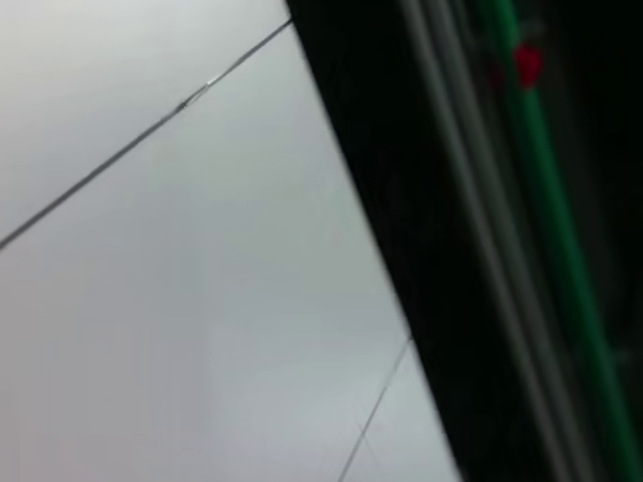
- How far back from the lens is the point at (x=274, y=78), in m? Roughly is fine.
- I'd estimate 0.85 meters.
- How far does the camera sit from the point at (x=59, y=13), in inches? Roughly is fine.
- I'd say 24 inches.
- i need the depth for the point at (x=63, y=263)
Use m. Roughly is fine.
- I'd estimate 0.57 meters.
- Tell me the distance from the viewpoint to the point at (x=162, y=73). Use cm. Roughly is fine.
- 70 centimeters from the camera.
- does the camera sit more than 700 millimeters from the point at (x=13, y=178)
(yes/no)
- No
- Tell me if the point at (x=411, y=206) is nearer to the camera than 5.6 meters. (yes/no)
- Yes
